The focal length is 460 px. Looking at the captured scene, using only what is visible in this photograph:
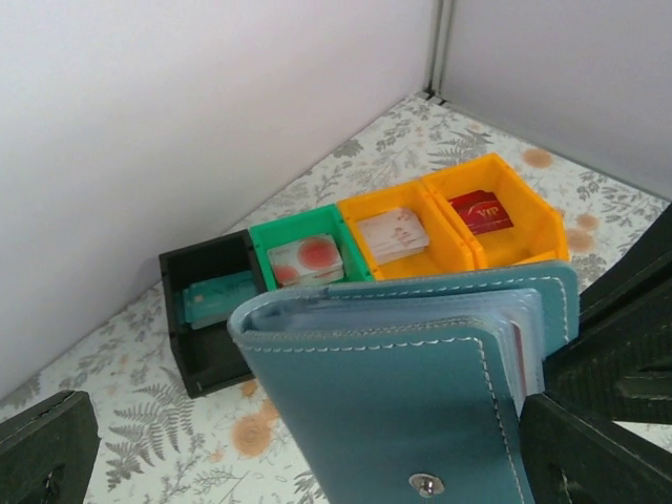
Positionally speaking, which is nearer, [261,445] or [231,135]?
[261,445]

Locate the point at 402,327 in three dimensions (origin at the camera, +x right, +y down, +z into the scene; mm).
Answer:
(14, 16, 97)

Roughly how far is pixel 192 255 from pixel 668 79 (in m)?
0.69

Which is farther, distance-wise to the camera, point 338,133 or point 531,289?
point 338,133

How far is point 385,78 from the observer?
80.3 cm

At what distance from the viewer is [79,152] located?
0.45 metres

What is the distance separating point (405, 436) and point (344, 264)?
19.82 inches

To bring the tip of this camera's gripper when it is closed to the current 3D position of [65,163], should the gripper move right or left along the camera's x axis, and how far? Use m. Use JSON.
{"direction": "left", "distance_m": 0.273}

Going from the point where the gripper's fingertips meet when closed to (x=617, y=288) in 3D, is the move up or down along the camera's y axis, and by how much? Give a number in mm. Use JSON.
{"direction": "up", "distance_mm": 25}

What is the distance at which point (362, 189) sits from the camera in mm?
736

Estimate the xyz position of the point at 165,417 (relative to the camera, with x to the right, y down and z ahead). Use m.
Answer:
(-0.201, 0.195, 0.520)

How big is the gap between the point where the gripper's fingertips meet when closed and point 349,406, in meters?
0.01

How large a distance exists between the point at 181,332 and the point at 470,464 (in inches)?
18.67

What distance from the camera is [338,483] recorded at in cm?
12.2

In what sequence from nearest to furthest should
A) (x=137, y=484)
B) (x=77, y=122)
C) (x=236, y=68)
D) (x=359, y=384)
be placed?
(x=359, y=384) < (x=77, y=122) < (x=137, y=484) < (x=236, y=68)

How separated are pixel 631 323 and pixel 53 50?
0.46 meters

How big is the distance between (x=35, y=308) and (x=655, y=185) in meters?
0.91

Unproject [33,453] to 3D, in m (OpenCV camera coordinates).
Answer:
(-0.050, 0.033, 0.070)

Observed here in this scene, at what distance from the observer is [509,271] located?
107mm

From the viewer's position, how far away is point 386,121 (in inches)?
33.13

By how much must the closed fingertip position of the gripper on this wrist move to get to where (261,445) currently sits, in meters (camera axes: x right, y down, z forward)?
(-0.077, 0.180, 0.403)

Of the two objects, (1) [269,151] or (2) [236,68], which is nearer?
(2) [236,68]

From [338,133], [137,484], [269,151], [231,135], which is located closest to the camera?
[137,484]

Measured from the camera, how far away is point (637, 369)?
4.37 inches

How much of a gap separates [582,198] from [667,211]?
0.65 metres

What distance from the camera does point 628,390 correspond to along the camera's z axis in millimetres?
117

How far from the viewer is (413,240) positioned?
615 mm
